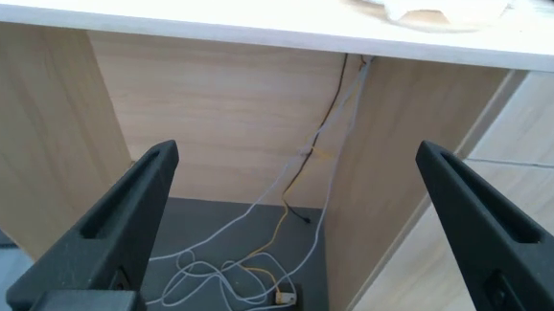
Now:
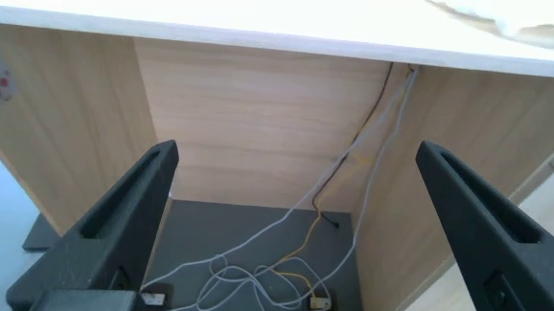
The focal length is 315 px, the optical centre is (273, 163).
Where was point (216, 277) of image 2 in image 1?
[182, 272]
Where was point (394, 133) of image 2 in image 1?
[353, 127]
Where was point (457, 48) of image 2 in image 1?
[337, 32]
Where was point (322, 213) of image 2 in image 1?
[291, 209]
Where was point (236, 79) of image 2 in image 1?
[193, 74]
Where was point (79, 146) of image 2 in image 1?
[20, 139]
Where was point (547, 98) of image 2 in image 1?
[461, 86]
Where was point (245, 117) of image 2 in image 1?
[207, 112]
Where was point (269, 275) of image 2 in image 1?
[236, 270]
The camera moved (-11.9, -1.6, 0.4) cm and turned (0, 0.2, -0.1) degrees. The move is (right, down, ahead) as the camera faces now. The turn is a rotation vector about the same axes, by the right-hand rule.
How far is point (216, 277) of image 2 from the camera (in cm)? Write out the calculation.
In image 1: (182, 272)
Lens distortion: small
Without the rotation = (182, 272) rotated by (0, -0.2, 0.1) degrees = (181, 272)
Shift in x = 181 − 216 = -35 px
Pixels from centre = 181 − 273 = -92 px
Depth = (focal length × move right − pixels from centre × move ahead) / shift = (315 × (-11.9) − (-92) × 0.4) / (-35) = (-3748.5 − (-36.8)) / (-35) = -3711.7 / (-35) = 106.0 cm
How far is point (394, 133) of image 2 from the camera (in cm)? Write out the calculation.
In image 1: (353, 127)
Lens distortion: small
Without the rotation = (353, 127) rotated by (0, -0.2, 0.1) degrees = (352, 127)
Shift in x = 352 − 394 = -42 px
Pixels from centre = 352 − 273 = 79 px
Depth = (focal length × move right − pixels from centre × move ahead) / shift = (315 × (-11.9) − 79 × 0.4) / (-42) = (-3748.5 − 31.6) / (-42) = -3780.1 / (-42) = 90.0 cm
